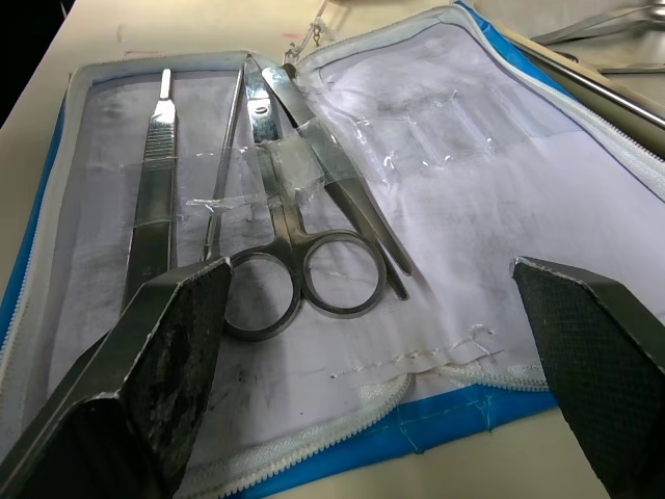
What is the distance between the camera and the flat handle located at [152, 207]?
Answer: 10.9 centimetres
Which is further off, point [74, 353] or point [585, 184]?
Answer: point [585, 184]
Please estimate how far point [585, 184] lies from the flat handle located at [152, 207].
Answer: 11.6 centimetres
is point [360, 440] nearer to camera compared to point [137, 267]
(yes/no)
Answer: yes
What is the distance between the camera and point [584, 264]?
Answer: 9.5 centimetres
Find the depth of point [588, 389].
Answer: 6.9 centimetres
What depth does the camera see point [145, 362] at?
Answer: 5.9 centimetres
